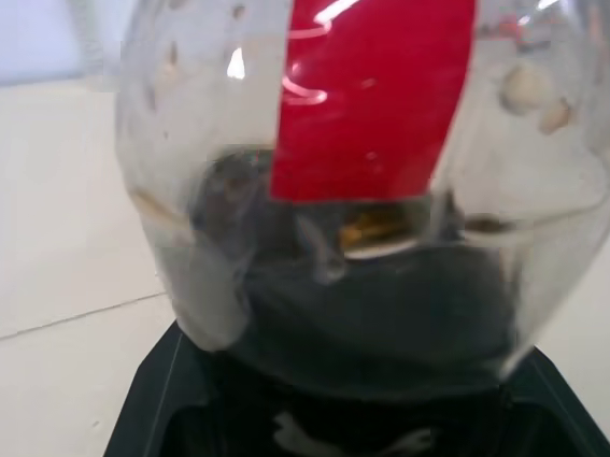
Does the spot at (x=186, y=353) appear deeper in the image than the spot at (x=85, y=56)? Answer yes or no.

no

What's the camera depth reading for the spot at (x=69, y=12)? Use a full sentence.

Relative to the camera, the spot at (x=69, y=12) sits at a depth of 45.9cm.

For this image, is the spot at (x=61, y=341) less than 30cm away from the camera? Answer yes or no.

yes

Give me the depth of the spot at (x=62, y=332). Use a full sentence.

Looking through the camera, the spot at (x=62, y=332) is about 18.3cm away.

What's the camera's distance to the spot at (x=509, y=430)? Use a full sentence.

The camera depth at the spot at (x=509, y=430) is 6.7cm.

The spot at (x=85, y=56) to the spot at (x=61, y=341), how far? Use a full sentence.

The distance separating the spot at (x=85, y=56) and the spot at (x=61, y=341) is roughly 42.8cm.

